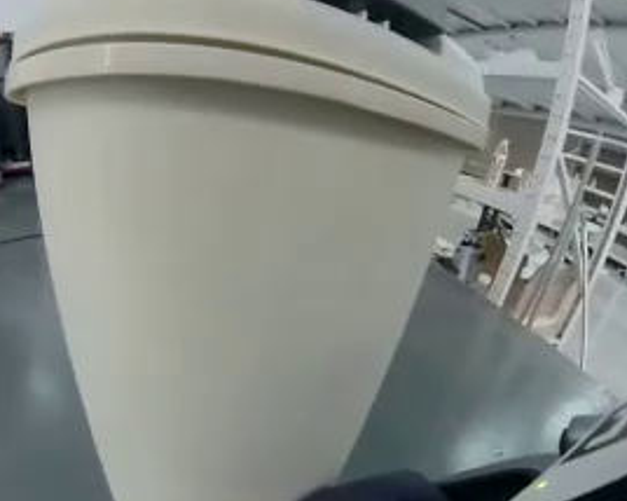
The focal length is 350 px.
(1) Is the point at (207, 228) more distant from the camera than 0.22 m?
Solution: No.
(2) Quick one: the point at (22, 340) or the point at (338, 202), which is farther out from the camera? Tell me briefly.
Solution: I'd go with the point at (22, 340).
(3) Estimate depth: the point at (387, 460). Tell me briefly.
Solution: Looks like 0.410 m.
(4) The point at (80, 258): less than 0.08 m from camera?
Solution: No.
(5) Which lies at a shorter distance from the camera: the point at (555, 328) or the point at (214, 385)? Tell me briefly.
Solution: The point at (214, 385) is closer.
(6) Determine the distance from the point at (338, 202) to the point at (387, 460). Tell me briefly.
Solution: Close to 0.414 m.
(7) I need the actual distance from the point at (22, 340) to the point at (214, 385), not the on-screen one. Tell me briefly.
Solution: Looks like 0.605 m.
